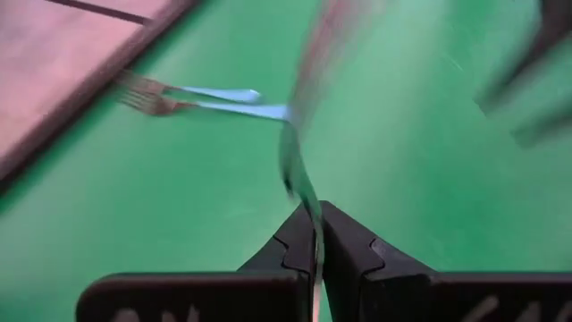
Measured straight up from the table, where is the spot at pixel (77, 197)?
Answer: Its height is 0.0 inches.
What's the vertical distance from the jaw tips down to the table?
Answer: The tips are 5.3 inches up.
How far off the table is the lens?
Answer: The camera is at 9.4 inches.
